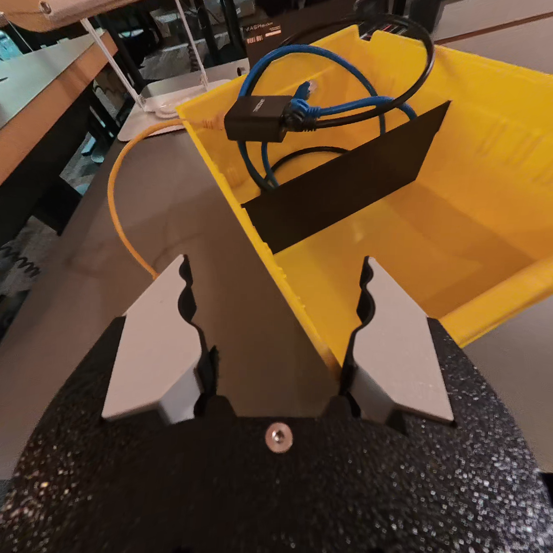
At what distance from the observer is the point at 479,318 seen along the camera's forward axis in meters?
0.128

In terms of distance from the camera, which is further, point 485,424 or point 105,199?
point 105,199

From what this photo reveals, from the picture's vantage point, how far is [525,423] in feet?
0.479

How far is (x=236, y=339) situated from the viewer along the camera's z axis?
0.677 ft

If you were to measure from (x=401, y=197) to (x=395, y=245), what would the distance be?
0.200 ft

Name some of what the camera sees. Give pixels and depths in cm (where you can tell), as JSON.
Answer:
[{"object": "orange cord", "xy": [111, 185]}, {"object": "switch", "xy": [258, 118], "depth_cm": 18.1}, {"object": "grey table", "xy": [167, 185], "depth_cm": 34.5}, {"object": "yellow bin", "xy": [467, 90], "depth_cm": 18.1}, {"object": "black divider", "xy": [344, 182], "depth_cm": 20.5}, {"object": "black cord", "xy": [427, 74]}]

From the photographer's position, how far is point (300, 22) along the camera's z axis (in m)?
0.464

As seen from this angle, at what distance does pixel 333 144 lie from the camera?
1.001 ft

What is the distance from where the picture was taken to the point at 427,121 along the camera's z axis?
0.635 feet

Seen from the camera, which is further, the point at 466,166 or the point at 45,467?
the point at 466,166

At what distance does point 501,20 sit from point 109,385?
0.736m

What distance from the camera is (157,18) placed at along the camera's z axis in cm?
276.0

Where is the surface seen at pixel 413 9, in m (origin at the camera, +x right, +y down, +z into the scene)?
(0.244, -0.476, 0.414)

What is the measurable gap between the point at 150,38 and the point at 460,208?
2.537 m

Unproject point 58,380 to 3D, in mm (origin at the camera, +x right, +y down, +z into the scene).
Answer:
(-204, 97, 217)

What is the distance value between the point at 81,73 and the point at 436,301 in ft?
2.097

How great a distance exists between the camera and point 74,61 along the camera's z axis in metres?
0.393

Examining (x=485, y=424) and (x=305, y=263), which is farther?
(x=305, y=263)
